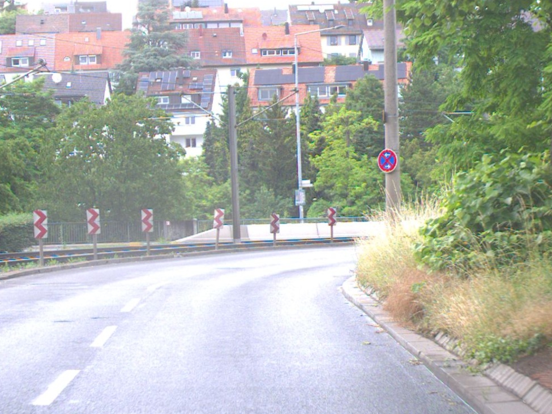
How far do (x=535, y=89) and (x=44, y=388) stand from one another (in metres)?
31.5

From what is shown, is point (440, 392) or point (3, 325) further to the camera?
point (3, 325)

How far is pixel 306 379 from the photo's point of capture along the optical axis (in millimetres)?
17281

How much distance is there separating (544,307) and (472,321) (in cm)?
204

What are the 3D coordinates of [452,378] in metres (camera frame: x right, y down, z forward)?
(1.53, 1.48, 16.83)

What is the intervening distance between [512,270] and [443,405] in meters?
5.92

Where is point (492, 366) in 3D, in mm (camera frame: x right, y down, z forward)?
(1821, 1331, 16346)

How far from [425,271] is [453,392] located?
7.47 m

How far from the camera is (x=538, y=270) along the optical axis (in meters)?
20.6

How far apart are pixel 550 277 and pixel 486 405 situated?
4.76m

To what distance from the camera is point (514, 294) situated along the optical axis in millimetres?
17458

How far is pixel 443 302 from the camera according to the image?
20782 mm

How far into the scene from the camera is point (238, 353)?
20269 mm

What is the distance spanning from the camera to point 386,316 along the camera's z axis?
25268 millimetres

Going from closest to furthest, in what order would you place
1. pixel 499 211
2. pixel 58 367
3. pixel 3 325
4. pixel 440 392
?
pixel 440 392, pixel 58 367, pixel 499 211, pixel 3 325

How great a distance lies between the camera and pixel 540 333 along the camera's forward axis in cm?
1554

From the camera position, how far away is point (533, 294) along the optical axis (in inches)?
700

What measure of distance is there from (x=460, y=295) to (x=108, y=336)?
15.2ft

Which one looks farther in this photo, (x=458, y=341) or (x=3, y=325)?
(x=3, y=325)

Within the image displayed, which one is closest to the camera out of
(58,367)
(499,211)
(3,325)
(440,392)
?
(440,392)

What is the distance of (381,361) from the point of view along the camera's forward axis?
63.5ft

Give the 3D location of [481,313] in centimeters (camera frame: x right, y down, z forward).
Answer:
(197, 101, 1859)
